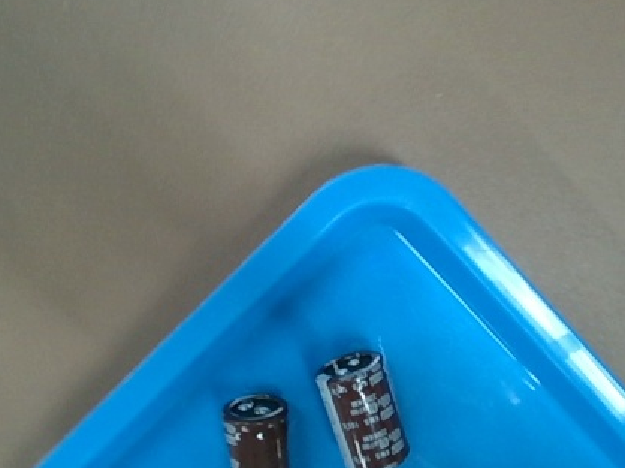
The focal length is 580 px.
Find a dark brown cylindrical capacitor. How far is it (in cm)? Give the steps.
Location: (353, 382)
Endpoints: (332, 423), (395, 404)
Span in the image = sqrt((395 - 332)^2 + (423 - 404)^2) = 66 px
Actual span ≈ 2.7 cm
Distance from the camera = focal length * actual span / span in the image = 580 * 2.7 / 66 = 23.7 cm
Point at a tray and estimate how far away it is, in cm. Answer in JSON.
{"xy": [519, 423], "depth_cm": 26.5}
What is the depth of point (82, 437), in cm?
24.6
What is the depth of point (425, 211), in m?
0.214
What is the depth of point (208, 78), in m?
0.238
